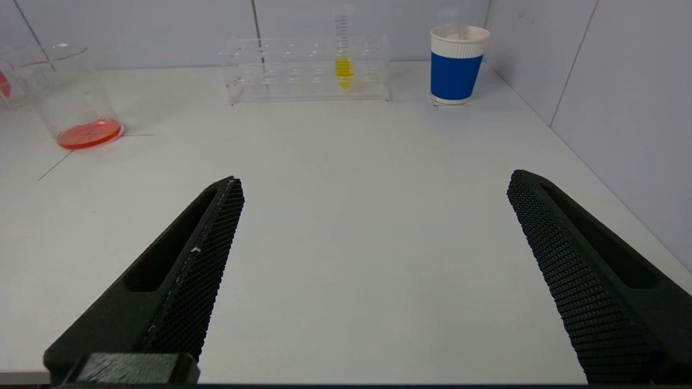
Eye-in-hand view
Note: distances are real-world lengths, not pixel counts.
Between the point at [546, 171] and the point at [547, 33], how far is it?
19.7 cm
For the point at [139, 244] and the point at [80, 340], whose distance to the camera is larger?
The point at [139, 244]
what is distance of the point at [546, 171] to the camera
37.1 cm
